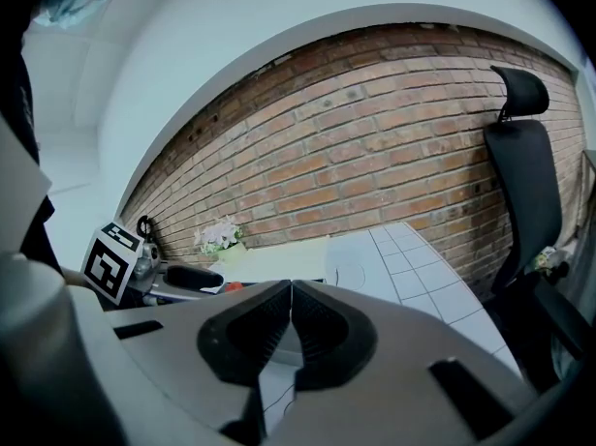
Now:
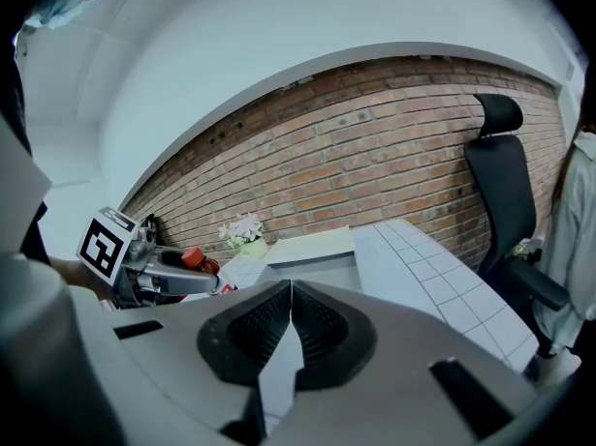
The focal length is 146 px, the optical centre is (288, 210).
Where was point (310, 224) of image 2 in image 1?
[294, 228]
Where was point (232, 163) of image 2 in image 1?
[209, 161]
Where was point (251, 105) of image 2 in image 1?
[226, 96]
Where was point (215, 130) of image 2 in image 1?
[193, 126]
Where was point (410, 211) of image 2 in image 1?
[416, 212]
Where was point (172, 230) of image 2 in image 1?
[164, 231]
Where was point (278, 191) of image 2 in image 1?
[257, 189]
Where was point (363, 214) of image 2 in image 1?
[357, 216]
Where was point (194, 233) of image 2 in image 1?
[183, 234]
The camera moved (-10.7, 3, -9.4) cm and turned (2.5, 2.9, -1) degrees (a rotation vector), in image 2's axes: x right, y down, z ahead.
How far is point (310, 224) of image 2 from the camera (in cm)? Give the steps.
Match in image 1: (294, 228)
Lens distortion: small
Without the rotation = (294, 228) rotated by (-2.5, -2.9, 1) degrees = (286, 235)
Disparity in x = 286 − 310 = -24 px
Pixels from centre = 286 − 288 = -2 px
Depth = (focal length × move right − pixels from centre × move ahead) / disparity = (146 × (-10.7) − (-2) × (-9.4)) / (-24) = (-1562.2 − 18.8) / (-24) = -1581 / (-24) = 65.9 cm
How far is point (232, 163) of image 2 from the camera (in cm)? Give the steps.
Match in image 1: (209, 161)
Lens distortion: too large to triangulate
Depth ≈ 70.9 cm
